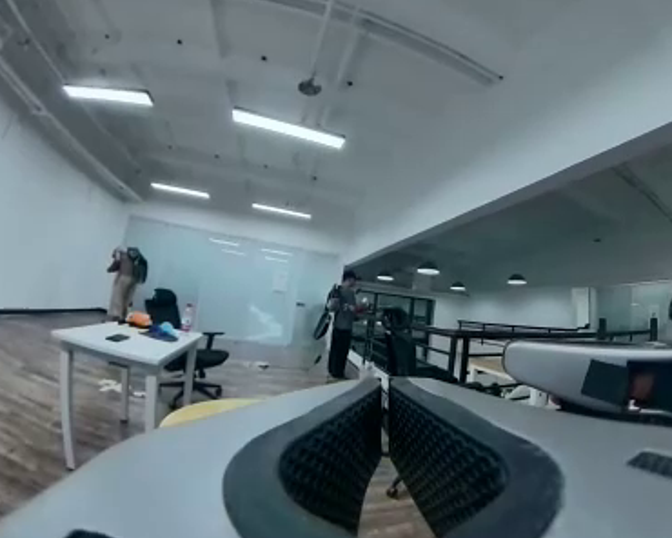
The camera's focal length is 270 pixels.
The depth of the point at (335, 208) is 7.120 m.
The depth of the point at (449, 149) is 2.853 m.
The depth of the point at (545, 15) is 1.276 m.
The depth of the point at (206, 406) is 0.954 m.
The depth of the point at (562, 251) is 5.432 m.
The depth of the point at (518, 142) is 1.808 m.
